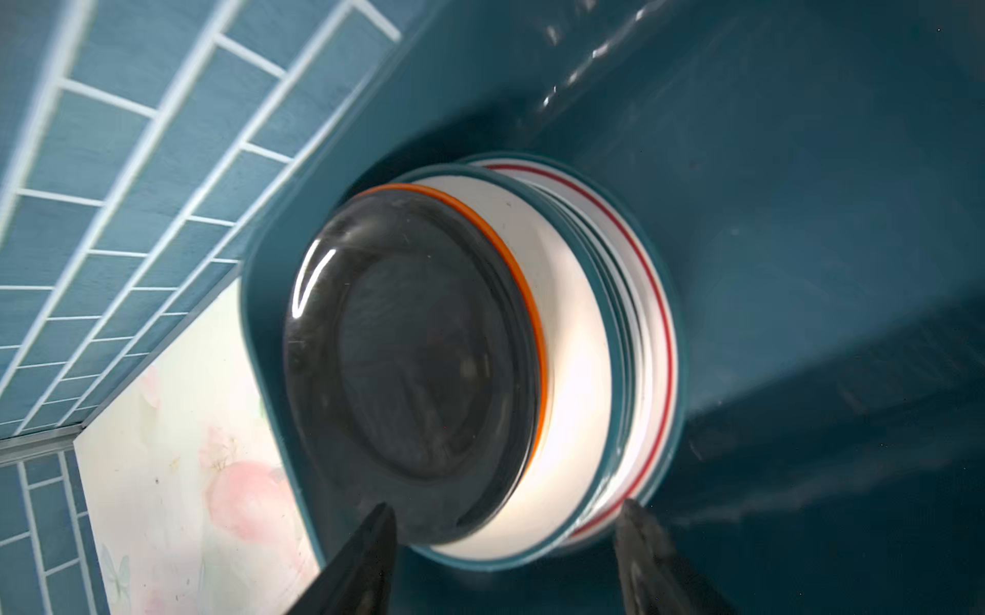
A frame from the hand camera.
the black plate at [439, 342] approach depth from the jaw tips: 5.9 centimetres
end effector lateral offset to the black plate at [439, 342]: 2.3 centimetres to the left
